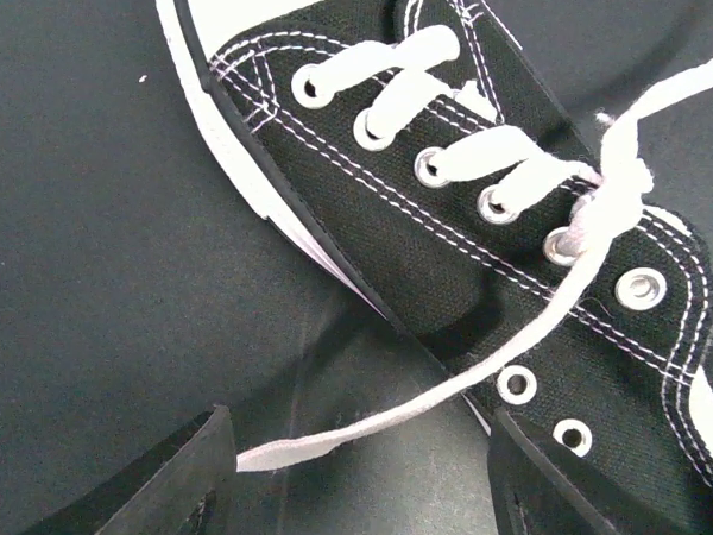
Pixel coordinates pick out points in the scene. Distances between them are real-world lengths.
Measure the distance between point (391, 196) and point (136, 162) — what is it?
0.256 ft

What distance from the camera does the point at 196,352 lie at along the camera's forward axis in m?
0.128

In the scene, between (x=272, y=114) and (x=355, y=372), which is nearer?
(x=272, y=114)

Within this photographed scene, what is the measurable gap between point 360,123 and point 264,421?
8.2cm

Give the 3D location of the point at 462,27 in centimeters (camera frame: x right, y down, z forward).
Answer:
(2.8, -6.4, 12.5)

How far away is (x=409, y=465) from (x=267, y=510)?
4.1cm

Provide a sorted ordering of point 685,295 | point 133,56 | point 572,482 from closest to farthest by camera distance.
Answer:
point 572,482
point 685,295
point 133,56

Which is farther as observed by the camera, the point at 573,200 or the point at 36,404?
the point at 36,404

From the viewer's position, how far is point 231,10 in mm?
109

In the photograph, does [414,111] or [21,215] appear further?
[21,215]

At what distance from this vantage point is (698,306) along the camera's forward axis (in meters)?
0.096

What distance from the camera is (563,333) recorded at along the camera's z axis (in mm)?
107

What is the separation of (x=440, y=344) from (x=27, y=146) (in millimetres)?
126

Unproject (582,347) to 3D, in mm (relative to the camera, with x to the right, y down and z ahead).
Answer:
(52, 19, 107)

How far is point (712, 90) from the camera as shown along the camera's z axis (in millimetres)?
176

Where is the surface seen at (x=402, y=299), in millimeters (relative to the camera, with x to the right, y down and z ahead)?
(11, 7, 110)

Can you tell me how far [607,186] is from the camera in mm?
95

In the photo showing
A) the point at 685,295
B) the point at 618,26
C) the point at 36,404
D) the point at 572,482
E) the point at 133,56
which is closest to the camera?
the point at 572,482

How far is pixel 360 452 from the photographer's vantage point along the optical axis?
130mm

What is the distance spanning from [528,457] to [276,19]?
10.4 cm

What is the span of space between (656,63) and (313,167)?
14.8 cm

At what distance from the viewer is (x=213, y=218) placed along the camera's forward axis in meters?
0.136

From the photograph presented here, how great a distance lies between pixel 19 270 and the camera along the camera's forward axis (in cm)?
12.5
